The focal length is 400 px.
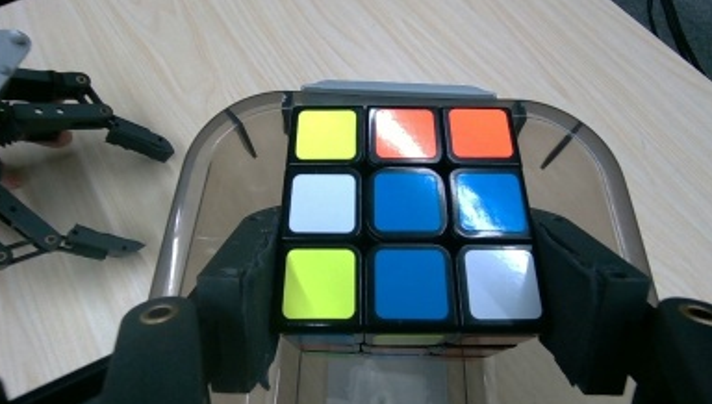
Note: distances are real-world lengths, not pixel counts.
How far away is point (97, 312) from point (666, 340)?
290 millimetres

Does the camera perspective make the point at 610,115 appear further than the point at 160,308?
Yes

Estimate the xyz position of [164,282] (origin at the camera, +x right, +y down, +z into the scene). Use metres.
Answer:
(-0.062, 0.026, 0.132)

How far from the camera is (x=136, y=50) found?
1.110 feet

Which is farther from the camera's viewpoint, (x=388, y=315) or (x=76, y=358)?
(x=76, y=358)

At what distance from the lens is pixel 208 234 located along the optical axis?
0.502ft

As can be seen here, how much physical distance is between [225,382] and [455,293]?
4.8 cm

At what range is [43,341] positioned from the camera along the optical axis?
247 millimetres

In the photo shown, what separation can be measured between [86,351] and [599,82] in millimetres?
419

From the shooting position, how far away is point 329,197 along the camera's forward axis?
0.304ft

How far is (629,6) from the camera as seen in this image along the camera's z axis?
1225 millimetres

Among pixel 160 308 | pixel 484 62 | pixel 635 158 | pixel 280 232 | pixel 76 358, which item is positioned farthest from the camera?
pixel 484 62

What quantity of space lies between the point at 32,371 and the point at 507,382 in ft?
0.929

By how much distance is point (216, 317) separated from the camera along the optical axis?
6.9 centimetres

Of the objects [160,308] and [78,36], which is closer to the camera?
[160,308]

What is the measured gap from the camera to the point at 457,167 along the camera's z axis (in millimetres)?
95

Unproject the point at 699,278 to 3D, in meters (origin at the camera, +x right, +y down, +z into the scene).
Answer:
(0.231, 0.052, 0.262)

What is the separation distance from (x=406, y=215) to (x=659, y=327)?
4.9 cm

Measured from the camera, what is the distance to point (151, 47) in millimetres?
340

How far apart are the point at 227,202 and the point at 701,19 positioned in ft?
5.337

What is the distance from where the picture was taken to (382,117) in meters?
0.102

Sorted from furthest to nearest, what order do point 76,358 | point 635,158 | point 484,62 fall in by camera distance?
point 484,62 > point 635,158 > point 76,358

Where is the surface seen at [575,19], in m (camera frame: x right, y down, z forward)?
(0.197, -0.163, 0.356)
